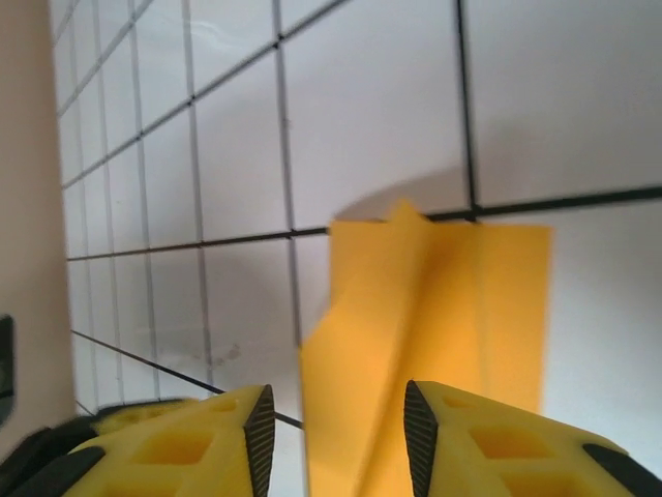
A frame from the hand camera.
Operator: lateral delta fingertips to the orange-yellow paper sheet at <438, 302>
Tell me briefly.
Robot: That's 3.8 centimetres to the right.
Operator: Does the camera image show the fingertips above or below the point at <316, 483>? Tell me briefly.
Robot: The fingertips appear above the point at <316, 483> in the camera image.
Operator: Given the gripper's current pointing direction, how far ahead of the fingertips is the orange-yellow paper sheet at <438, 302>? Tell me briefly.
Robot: That'd be 6.0 centimetres.
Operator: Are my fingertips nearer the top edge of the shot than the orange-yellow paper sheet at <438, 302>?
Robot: No.
